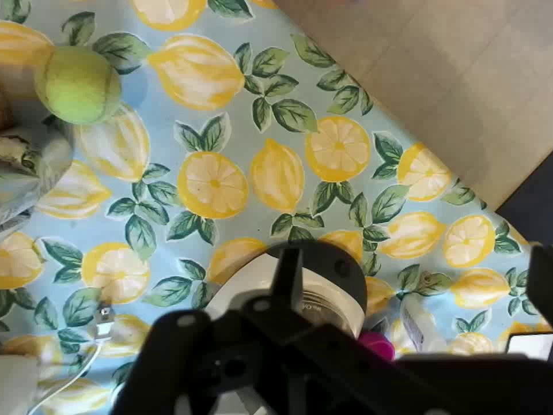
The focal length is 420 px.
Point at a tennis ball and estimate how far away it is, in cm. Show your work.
Location: (75, 78)
Opposite edges: (52, 113), (106, 60)
Apparent size = sqrt((106 - 52)^2 + (113 - 60)^2) = 76 px
Physical size ≈ 6.4 cm
Depth = focal length * physical size / apparent size = 420 * 6.4 / 76 = 35.4 cm
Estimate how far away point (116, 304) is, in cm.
49.5
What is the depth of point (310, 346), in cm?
9.1
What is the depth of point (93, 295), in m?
0.486
